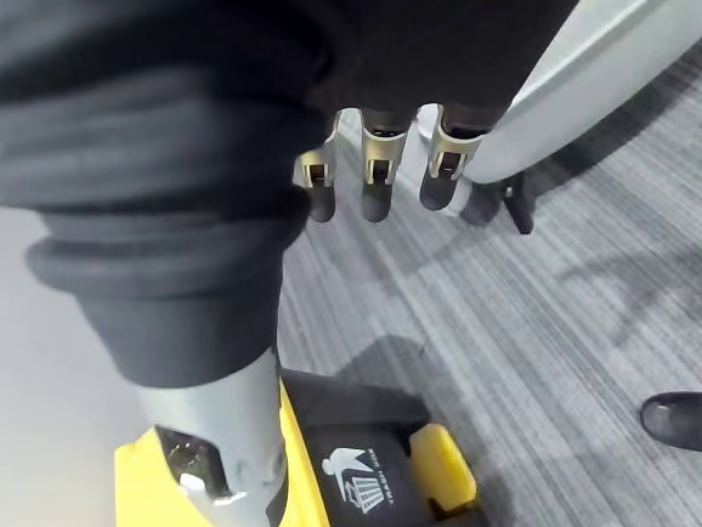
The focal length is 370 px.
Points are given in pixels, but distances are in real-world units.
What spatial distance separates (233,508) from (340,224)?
33.25 inches

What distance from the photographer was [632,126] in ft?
1.917

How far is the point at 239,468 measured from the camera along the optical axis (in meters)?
0.060

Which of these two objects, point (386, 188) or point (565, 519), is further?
point (565, 519)

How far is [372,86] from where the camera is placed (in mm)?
77

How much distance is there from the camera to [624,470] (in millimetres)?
460

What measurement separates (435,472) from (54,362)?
0.592 metres

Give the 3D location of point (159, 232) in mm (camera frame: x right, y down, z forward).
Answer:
(-23, -4, 42)

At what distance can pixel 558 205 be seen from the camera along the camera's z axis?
613 mm

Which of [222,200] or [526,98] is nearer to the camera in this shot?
[222,200]

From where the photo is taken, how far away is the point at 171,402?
51 mm

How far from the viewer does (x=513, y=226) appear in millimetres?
643

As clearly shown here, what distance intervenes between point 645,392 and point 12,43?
626mm

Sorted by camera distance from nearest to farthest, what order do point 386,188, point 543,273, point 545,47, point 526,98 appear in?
point 545,47
point 386,188
point 526,98
point 543,273

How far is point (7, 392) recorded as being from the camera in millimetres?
448

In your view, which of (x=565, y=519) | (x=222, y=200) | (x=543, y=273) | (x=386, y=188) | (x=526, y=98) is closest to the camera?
(x=222, y=200)

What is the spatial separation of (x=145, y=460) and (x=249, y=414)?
1.523 ft

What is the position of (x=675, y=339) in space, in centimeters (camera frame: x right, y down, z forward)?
(40.6, 9.6, 47.7)

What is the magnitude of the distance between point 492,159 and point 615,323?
11.69 inches

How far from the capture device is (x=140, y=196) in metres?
0.040

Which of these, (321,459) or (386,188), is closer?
(386,188)

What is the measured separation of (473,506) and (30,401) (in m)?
0.639

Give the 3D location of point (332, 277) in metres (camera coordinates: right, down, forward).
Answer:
(-0.046, 0.035, 0.863)
